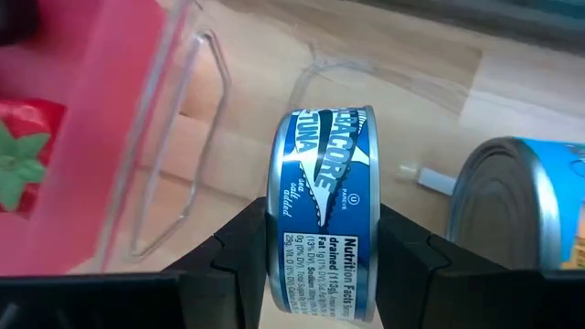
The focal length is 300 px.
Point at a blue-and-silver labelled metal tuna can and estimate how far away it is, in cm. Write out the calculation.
Location: (324, 175)
Edge pixels: (268, 213), (378, 213)
Apparent size = 378 − 268 = 110 px
Real size ≈ 3.2 cm
Depth = focal length × real size / apparent size = 300 × 3.2 / 110 = 8.7 cm
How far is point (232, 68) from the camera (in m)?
0.19
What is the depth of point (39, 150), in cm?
15.2
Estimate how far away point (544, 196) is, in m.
0.09
